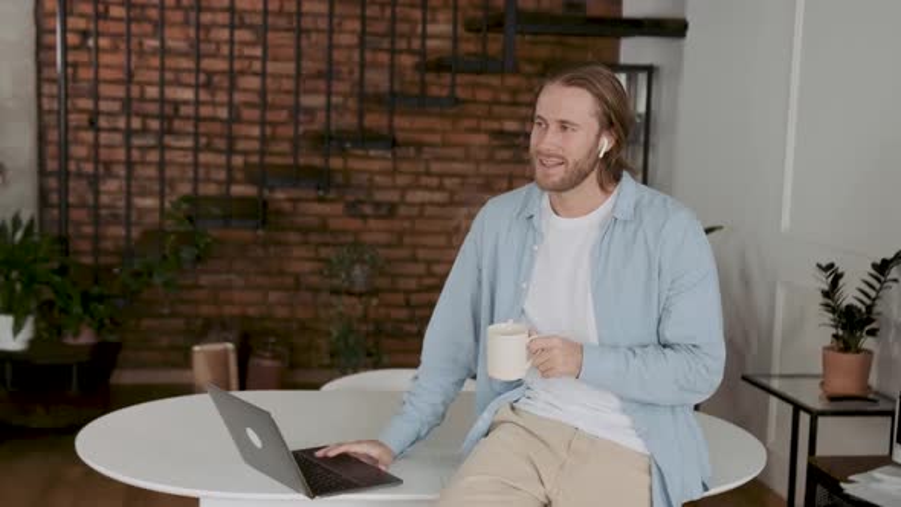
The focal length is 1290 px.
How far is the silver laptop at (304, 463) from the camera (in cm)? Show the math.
Opposite edges: (207, 388), (397, 485)
Physical size ≈ 38.5 cm
Apparent size = √((397 - 207)² + (485 - 388)²) = 213 px
Distance from the camera = focal length × physical size / apparent size = 1290 × 38.5 / 213 = 233.2 cm
